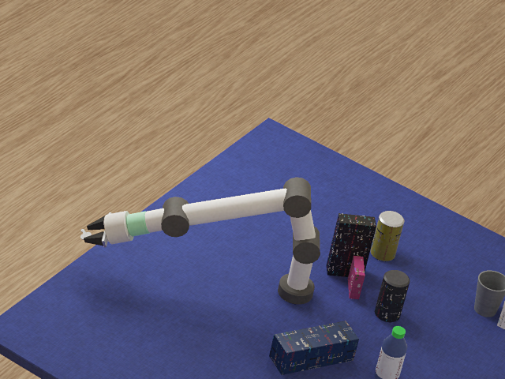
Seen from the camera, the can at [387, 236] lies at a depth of 15 feet.
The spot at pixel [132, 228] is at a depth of 14 feet.
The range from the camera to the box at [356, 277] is 15 feet.
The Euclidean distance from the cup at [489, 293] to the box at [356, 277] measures 1 foot.
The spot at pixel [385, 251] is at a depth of 15 feet.
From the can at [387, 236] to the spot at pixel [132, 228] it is 2 feet.
